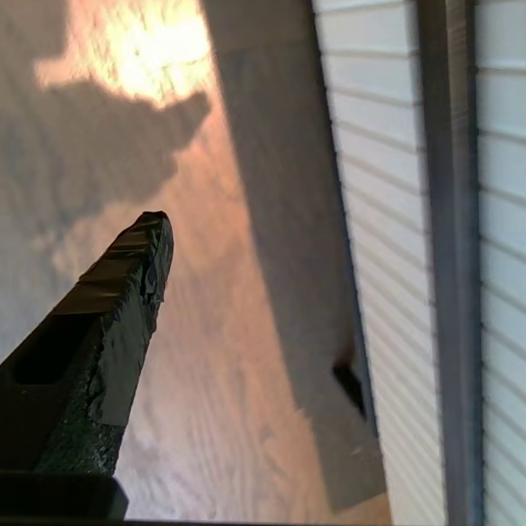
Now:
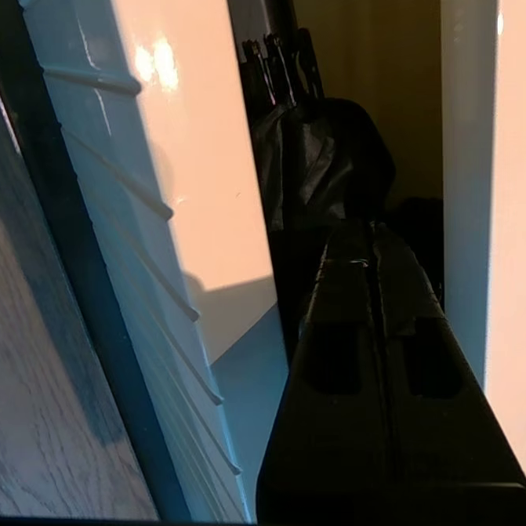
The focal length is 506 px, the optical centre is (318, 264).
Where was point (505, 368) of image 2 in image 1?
out of view
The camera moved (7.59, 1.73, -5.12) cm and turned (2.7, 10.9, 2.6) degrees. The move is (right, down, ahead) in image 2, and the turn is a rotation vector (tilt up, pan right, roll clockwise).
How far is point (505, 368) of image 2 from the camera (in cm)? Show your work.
Same point in image 1: out of view, so can't triangulate
Estimated depth ≈ 16.8 cm
